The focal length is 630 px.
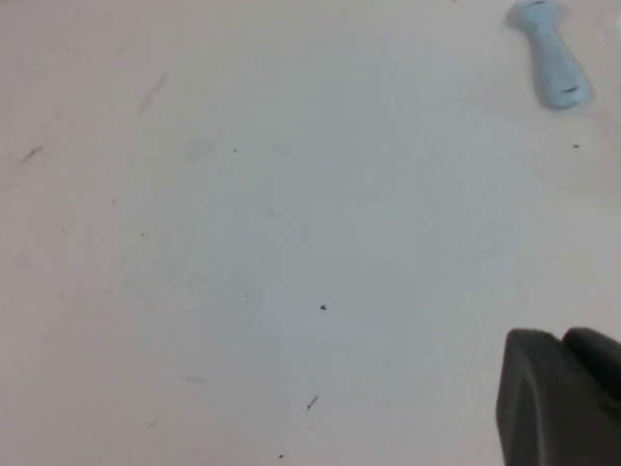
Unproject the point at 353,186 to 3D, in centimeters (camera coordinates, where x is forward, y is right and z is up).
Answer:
(37.8, 2.6, 2.8)

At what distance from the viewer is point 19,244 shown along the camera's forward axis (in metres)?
0.404

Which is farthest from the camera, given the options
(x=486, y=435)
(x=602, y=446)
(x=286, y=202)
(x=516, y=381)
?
(x=286, y=202)

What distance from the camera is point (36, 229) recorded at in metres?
0.412

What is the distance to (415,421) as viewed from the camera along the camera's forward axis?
0.252 metres

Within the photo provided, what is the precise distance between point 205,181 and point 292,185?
2.50 inches

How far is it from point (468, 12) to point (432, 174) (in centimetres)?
21.6

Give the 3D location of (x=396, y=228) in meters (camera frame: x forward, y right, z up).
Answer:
(0.340, 0.047, 0.002)

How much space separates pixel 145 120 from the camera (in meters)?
0.495

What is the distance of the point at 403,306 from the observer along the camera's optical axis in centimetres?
29.8

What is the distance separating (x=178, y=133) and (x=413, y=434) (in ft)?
0.996

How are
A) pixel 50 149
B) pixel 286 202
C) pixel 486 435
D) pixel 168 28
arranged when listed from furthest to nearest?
pixel 168 28 → pixel 50 149 → pixel 286 202 → pixel 486 435

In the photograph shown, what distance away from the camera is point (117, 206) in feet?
1.366

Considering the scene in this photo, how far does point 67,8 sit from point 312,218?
493 millimetres

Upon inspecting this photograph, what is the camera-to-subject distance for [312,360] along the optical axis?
28.7cm

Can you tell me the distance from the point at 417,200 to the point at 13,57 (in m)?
0.478

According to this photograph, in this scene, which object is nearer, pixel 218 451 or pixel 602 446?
pixel 602 446

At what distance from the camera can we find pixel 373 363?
0.911 ft

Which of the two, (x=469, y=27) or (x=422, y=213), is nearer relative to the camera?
(x=422, y=213)

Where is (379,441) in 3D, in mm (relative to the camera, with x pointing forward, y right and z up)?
(248, 27, -83)

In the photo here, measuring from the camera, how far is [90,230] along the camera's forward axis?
401 mm

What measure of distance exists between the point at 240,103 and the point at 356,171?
141 millimetres
